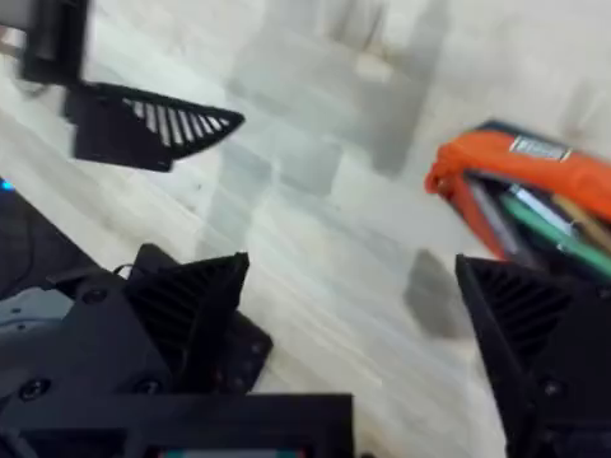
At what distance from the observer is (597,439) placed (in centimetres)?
9.6

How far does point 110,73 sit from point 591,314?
0.611 meters

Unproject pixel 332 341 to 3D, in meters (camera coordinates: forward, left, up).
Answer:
(0.436, -0.026, -0.105)

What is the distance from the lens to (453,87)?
0.380 metres

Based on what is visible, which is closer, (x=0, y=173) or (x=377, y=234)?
(x=377, y=234)

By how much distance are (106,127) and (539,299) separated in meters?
0.237

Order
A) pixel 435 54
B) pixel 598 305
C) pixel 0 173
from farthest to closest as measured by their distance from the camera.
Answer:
1. pixel 0 173
2. pixel 435 54
3. pixel 598 305

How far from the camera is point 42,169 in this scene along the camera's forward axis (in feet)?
2.177

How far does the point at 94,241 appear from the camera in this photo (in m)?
0.607

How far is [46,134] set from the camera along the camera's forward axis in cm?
66.0

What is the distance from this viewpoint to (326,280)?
0.440 m

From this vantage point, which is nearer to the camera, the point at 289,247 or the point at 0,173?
the point at 289,247

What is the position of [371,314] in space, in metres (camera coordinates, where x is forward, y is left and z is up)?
(0.416, -0.059, -0.077)

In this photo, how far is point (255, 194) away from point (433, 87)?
8.05 inches

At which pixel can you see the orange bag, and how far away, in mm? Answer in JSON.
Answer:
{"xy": [596, 205], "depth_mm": 280}

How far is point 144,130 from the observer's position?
27.7 cm

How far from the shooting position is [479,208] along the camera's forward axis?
32.2 centimetres

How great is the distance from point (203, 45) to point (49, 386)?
47.3 cm
